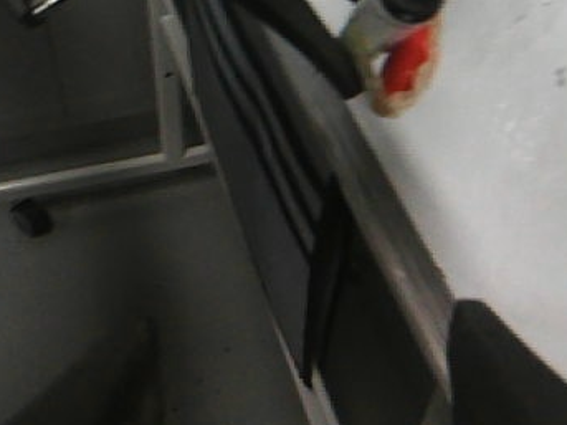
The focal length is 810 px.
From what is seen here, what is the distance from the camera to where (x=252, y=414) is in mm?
1246

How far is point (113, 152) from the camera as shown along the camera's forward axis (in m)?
1.457

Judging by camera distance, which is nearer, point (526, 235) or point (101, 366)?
point (101, 366)

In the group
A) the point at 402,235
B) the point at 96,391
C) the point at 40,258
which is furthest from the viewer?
the point at 40,258

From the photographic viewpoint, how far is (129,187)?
4.895 ft

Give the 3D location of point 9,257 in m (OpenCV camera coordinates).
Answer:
(-0.462, 0.073, 1.396)

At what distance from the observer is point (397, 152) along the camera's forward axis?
348 mm

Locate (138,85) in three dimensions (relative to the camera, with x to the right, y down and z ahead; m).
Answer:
(-0.239, -0.209, 1.323)

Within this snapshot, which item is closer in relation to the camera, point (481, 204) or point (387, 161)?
point (481, 204)

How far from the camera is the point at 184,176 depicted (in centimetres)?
149.7

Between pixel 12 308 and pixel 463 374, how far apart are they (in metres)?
1.324

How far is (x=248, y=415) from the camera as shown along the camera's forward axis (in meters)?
1.244

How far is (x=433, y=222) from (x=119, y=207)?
1.193m

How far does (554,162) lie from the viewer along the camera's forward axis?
29.7cm

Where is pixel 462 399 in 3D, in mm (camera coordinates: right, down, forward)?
(23, 24, 106)

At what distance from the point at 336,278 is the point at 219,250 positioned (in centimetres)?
83.2

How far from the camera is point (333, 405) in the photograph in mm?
705

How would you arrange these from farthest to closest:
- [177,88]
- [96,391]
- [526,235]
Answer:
[177,88]
[526,235]
[96,391]

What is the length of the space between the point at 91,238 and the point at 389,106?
1.232m

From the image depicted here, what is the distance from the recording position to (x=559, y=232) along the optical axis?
0.950 feet

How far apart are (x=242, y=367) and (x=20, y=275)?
405mm

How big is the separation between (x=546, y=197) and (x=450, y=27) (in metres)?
0.094
